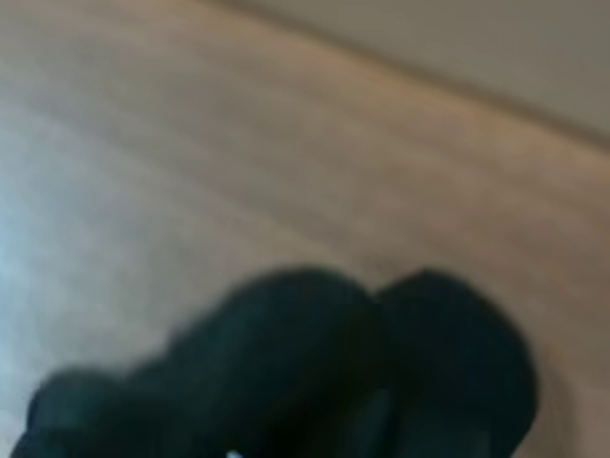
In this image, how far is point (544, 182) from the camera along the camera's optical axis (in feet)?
1.35

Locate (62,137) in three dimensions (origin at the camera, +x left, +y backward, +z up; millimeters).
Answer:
(122, -421, 46)

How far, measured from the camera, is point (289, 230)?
0.41 m

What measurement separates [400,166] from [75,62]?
6.76 inches

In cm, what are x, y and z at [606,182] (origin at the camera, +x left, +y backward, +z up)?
(-12.7, -41.2, 2.1)

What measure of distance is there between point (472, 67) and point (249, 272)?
0.443ft

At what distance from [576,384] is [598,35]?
0.459 feet

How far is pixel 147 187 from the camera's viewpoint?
412 millimetres

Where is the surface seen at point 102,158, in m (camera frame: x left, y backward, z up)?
(0.100, -0.417, 0.035)

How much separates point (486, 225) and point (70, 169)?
19.4cm

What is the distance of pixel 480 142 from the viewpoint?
0.42m

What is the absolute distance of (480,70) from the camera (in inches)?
15.97

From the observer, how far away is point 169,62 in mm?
435

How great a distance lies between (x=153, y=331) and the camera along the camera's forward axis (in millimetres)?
389

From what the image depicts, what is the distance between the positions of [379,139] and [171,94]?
103 millimetres

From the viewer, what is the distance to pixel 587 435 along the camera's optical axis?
0.38 metres

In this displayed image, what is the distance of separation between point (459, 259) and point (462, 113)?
0.233 feet

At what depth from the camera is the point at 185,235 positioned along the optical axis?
0.40 m
